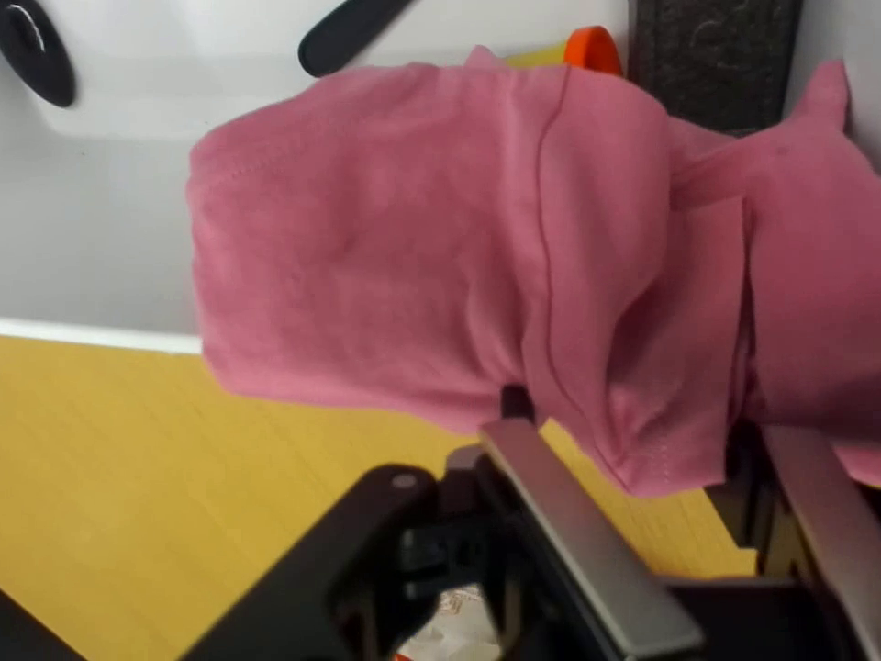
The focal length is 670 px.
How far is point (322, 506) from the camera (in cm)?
47.6
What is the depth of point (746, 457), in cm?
13.8
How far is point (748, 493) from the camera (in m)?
0.14
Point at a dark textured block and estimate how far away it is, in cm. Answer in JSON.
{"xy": [716, 55], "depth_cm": 22.9}
